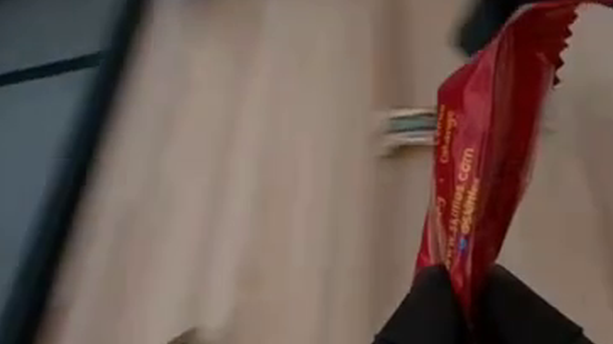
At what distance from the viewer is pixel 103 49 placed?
550 mm

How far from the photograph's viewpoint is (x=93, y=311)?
41.2cm

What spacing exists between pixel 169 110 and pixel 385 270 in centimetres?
25.5

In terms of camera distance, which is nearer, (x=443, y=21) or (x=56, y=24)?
(x=443, y=21)

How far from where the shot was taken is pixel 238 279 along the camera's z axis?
1.221 ft

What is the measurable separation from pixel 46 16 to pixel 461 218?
2.807 meters

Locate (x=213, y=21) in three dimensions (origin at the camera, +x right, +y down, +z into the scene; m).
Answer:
(-0.082, -0.139, 0.532)

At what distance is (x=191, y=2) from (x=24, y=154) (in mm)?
1791

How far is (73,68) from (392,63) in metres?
2.121

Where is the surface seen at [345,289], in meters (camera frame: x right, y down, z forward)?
(0.025, 0.072, 0.334)

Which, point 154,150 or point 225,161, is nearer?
point 225,161

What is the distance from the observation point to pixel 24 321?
0.419m

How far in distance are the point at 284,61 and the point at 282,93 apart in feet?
0.114

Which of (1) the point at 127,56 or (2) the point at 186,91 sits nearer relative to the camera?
(2) the point at 186,91

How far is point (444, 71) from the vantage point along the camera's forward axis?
38.6cm

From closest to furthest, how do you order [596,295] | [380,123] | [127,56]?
[596,295] → [380,123] → [127,56]

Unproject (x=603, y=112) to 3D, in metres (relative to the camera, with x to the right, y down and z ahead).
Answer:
(0.185, -0.038, 0.317)

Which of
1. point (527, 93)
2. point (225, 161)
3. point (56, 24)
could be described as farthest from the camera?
point (56, 24)

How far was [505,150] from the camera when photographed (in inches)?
3.49

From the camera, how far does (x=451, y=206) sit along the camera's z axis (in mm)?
94

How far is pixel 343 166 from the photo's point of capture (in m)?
0.382

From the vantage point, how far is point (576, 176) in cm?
30.4

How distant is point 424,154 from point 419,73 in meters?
0.072
